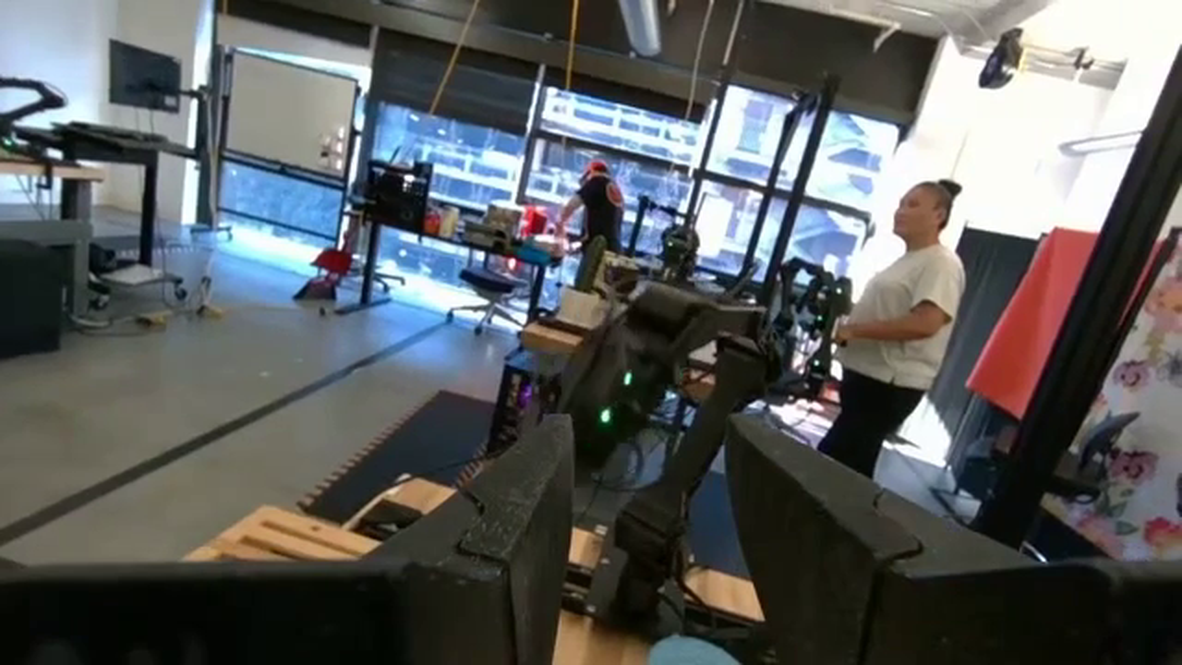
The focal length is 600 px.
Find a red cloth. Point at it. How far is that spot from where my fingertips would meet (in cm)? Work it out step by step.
Where the fingertips would meet: pixel (652, 442), depth ≈ 11.0 cm
Red cloth: pixel (1003, 379), depth ≈ 337.8 cm
Ahead = object depth − fingertip depth = 337.8 − 11.0 = 326.8 cm
Right of the fingertips ≈ 230.9 cm
Down from the fingertips ≈ 21.6 cm
Total distance = √(ahead² + right² + down²) = √(326.8² + 230.9² + 21.6²) = 400.7 cm
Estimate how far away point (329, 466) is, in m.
2.459
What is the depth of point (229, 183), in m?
4.989
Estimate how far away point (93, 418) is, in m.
2.387
